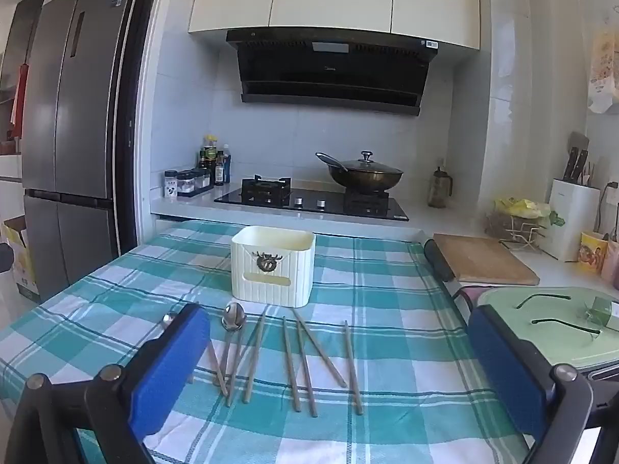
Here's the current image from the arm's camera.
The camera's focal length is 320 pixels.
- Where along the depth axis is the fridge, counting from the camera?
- 1.042 meters
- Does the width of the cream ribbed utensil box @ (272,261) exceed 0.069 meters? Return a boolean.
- true
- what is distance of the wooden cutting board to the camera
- 0.737 meters
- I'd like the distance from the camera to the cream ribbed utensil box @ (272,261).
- 0.585 meters
